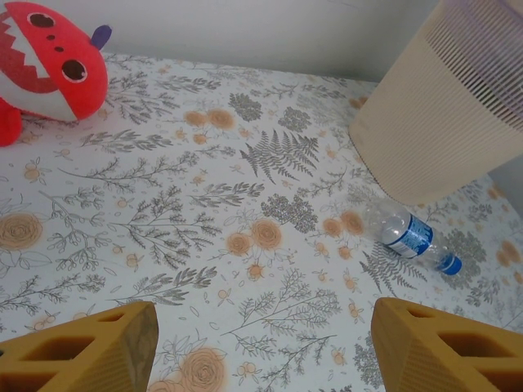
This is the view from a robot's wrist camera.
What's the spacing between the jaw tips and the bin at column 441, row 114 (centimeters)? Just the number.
43.7

